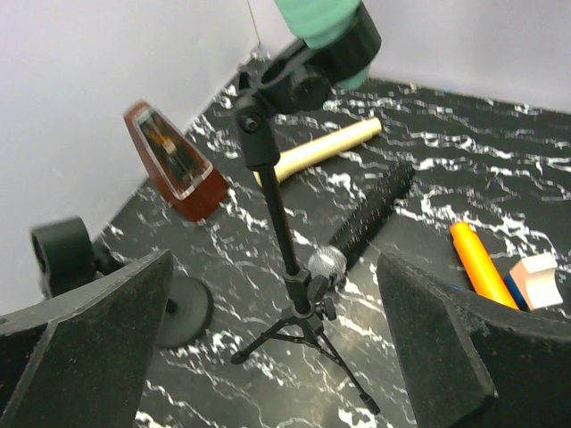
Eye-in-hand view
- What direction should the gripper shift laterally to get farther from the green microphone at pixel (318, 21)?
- Left.
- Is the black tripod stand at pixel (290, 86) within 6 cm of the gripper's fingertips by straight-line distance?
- No.
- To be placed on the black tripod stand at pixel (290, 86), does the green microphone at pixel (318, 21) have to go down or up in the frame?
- Down.
